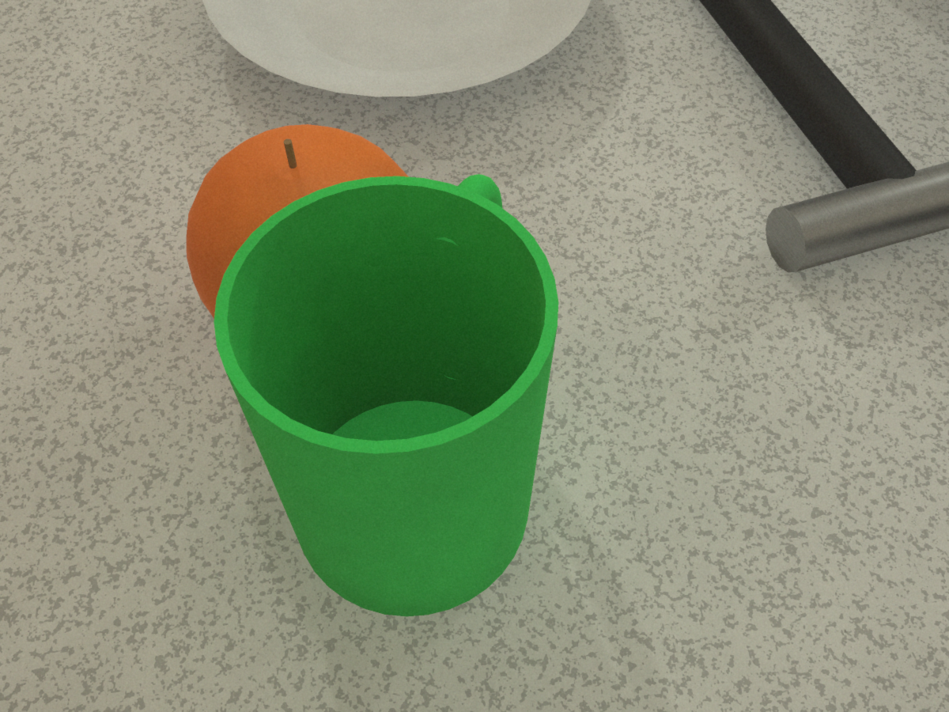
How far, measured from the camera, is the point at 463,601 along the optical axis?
10.99 inches

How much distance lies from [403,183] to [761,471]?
0.167 metres

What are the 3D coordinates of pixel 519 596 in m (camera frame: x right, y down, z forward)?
(0.015, 0.078, 0.282)

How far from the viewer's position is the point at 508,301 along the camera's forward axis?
0.790 ft

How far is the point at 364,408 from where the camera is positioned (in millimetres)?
312

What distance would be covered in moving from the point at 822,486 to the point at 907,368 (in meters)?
0.065

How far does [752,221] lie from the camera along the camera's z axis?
1.216ft

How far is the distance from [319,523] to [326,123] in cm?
23.2

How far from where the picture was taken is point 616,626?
0.277 meters

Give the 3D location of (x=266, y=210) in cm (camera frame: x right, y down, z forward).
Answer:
(-6.5, -4.5, 27.1)

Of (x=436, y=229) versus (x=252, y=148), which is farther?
(x=252, y=148)

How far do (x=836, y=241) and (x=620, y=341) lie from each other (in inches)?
3.64

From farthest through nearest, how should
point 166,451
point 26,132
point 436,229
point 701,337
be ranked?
1. point 26,132
2. point 701,337
3. point 166,451
4. point 436,229

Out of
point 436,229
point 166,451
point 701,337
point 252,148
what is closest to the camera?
point 436,229

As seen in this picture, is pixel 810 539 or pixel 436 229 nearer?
pixel 436 229

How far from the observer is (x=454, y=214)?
22.9 cm

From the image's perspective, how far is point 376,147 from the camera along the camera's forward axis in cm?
30.1

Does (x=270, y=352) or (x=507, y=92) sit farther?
(x=507, y=92)

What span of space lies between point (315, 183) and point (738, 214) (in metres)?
0.190

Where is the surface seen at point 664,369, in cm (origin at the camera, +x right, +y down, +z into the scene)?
(7.2, 0.5, 33.0)

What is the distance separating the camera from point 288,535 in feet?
0.959

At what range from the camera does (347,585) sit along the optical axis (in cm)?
26.5

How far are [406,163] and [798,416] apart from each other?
7.70 inches
